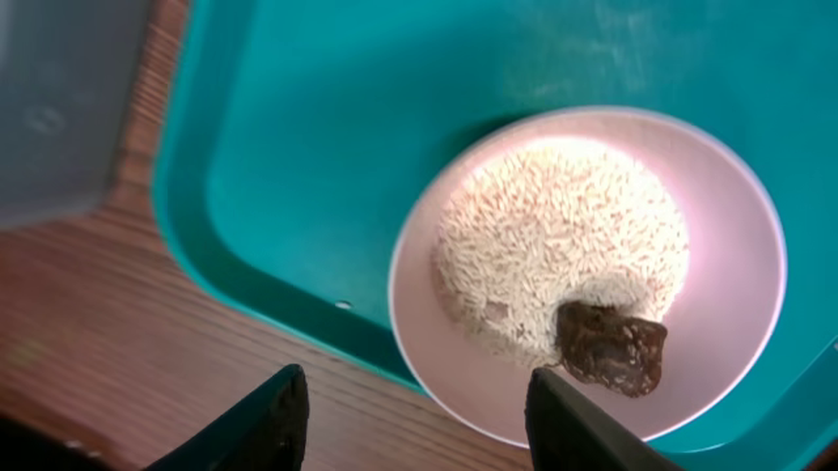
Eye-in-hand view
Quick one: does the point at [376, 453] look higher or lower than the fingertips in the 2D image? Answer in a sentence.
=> In the 2D image, the point at [376, 453] appears lower than the fingertips.
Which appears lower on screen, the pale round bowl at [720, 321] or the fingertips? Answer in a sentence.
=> In the photo, the fingertips appear lower than the pale round bowl at [720, 321].
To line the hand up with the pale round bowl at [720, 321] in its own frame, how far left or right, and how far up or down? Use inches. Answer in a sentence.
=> It's 4.5 inches to the right and 1.0 inches down in the gripper's frame.
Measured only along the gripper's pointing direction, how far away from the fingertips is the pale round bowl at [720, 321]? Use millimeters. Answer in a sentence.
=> The approach depth from the fingertips to the pale round bowl at [720, 321] is about 59 millimeters.
